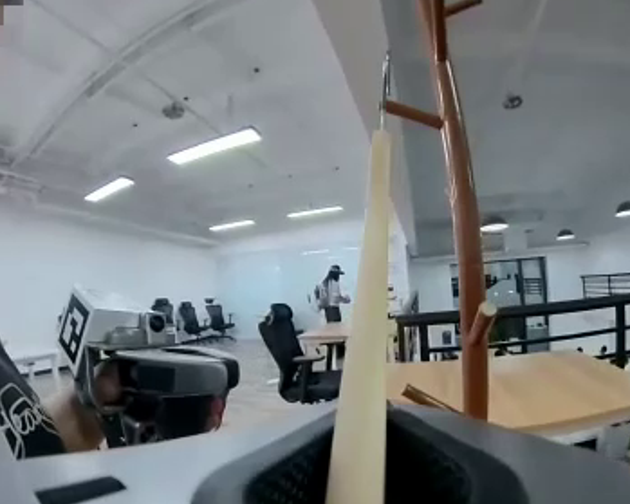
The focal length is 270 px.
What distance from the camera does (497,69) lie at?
2227mm

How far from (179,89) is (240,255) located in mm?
4451

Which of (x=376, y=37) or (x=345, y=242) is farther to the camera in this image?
(x=345, y=242)

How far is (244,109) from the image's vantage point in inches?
135.47

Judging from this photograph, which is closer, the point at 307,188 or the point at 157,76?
the point at 157,76

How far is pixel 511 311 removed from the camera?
1429 mm

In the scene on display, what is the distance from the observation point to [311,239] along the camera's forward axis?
6.503 meters

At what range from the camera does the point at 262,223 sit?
269.50 inches

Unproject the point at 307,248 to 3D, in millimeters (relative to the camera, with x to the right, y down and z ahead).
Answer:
(-174, -84, 6475)

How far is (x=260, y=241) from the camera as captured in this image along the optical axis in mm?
6800

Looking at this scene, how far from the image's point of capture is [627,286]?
384.9cm

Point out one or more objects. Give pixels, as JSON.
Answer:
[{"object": "rack", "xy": [457, 215]}]

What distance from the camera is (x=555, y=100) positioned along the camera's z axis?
2.395 m

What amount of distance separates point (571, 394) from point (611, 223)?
732.3 centimetres

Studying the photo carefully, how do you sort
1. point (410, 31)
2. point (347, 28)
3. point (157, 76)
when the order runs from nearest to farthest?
point (347, 28), point (410, 31), point (157, 76)

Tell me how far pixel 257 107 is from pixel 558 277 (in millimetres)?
7714

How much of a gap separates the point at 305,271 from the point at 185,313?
119.13 inches

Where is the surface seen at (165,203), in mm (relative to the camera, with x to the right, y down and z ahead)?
(-3440, -1107, 6058)
